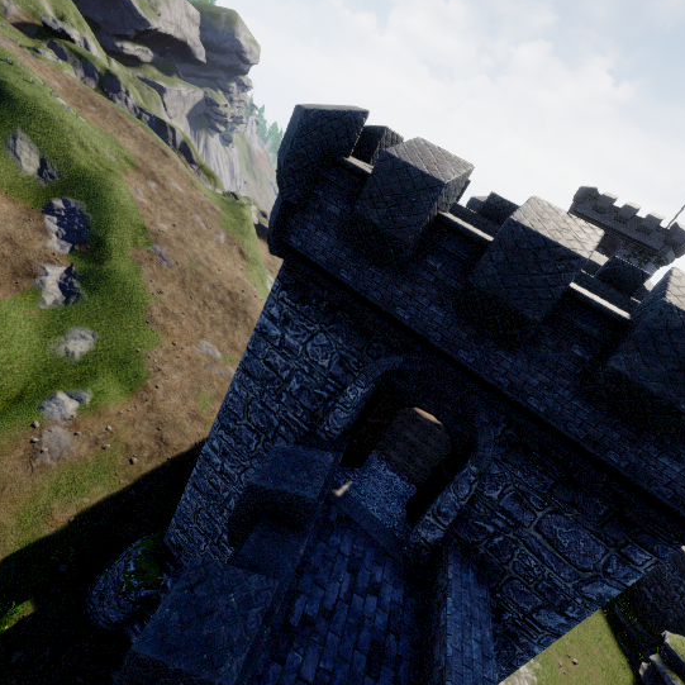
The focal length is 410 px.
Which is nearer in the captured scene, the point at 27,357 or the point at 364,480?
the point at 364,480

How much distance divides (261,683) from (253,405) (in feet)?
20.3

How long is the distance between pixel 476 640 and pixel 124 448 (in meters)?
18.2

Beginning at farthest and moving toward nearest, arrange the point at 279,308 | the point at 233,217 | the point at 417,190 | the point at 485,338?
1. the point at 233,217
2. the point at 279,308
3. the point at 485,338
4. the point at 417,190

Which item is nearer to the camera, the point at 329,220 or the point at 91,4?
the point at 329,220

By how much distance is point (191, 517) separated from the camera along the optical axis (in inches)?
545

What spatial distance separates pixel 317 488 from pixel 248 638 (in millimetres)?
2733

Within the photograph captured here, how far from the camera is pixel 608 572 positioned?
796cm

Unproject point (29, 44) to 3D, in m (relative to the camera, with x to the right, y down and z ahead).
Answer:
(-35.41, -33.75, 44.15)

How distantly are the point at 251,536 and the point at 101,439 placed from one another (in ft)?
54.0

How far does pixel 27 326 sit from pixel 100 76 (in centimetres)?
4226

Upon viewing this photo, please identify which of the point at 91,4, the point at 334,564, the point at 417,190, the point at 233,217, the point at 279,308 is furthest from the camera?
the point at 91,4

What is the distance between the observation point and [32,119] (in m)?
31.7

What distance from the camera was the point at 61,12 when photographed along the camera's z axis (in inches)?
2044

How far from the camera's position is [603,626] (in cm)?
2470

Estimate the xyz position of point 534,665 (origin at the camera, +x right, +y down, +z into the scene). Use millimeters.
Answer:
(9345, 15654, 20403)

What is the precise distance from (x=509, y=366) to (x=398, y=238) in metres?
3.13

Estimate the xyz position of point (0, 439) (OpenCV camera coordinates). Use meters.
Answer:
(-15.48, 4.37, 18.20)

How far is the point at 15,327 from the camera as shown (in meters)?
23.3

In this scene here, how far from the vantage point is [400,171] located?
7.18m

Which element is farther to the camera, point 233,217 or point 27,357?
point 233,217

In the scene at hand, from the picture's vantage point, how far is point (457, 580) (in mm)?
8613

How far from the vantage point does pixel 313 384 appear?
10.3 meters
